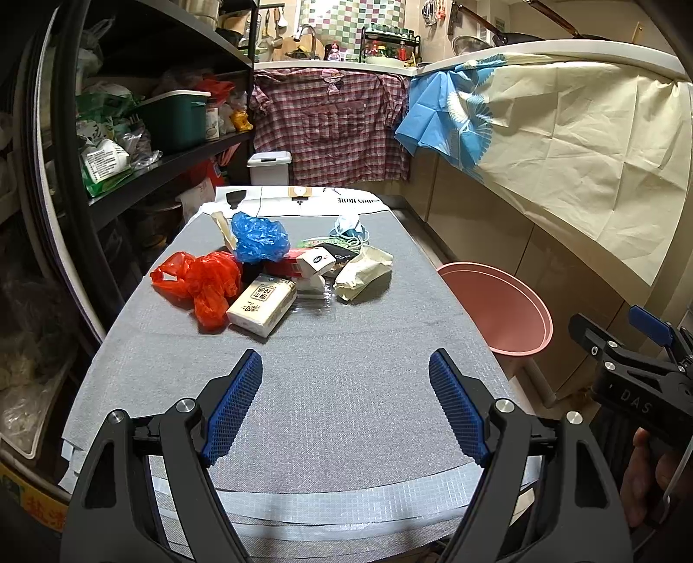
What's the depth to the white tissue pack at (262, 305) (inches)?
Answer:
11.0 inches
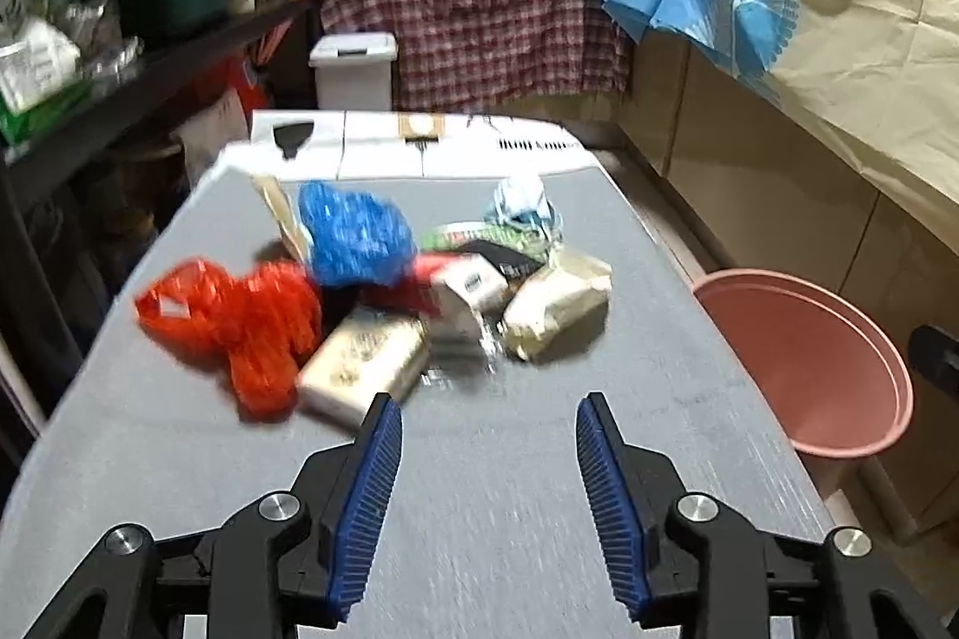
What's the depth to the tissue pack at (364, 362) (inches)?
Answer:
11.8 inches
